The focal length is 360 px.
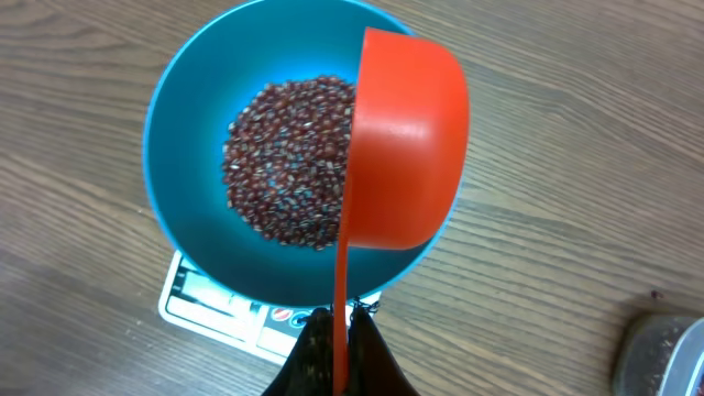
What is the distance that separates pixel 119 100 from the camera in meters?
0.29

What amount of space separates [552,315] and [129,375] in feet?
1.11

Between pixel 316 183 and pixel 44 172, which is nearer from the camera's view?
pixel 316 183

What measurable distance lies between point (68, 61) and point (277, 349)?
0.29 metres

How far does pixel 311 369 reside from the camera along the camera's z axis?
0.06 metres

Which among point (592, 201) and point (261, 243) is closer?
point (261, 243)

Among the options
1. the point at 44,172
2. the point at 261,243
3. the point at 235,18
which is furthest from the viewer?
the point at 44,172

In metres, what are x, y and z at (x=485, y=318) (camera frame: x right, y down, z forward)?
(0.108, 0.097, 0.282)

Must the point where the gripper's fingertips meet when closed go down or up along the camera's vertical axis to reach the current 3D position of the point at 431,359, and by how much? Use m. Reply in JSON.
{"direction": "down", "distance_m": 0.093}

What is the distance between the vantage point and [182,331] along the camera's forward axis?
279mm

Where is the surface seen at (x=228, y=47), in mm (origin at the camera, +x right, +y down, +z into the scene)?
(-69, -85, 203)

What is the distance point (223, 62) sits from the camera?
20.9cm

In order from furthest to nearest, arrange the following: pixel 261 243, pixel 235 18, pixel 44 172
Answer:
1. pixel 44 172
2. pixel 261 243
3. pixel 235 18

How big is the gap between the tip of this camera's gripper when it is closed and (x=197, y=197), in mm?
154

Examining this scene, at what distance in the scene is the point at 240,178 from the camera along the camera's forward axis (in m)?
0.24

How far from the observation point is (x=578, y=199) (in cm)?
28.8

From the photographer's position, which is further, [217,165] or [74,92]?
[74,92]

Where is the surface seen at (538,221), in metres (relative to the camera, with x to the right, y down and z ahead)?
(0.153, 0.020, 0.287)

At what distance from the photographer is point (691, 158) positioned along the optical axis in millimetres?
291

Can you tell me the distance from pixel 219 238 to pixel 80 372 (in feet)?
0.61

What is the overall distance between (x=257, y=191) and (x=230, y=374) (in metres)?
0.15

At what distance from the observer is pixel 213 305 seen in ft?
0.86

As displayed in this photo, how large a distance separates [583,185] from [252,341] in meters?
0.29

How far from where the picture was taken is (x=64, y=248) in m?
0.28

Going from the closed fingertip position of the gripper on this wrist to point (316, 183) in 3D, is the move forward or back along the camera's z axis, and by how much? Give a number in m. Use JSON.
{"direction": "forward", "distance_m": 0.146}

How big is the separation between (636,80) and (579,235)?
139mm

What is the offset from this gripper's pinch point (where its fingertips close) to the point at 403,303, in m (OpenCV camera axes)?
(0.043, 0.049, 0.187)
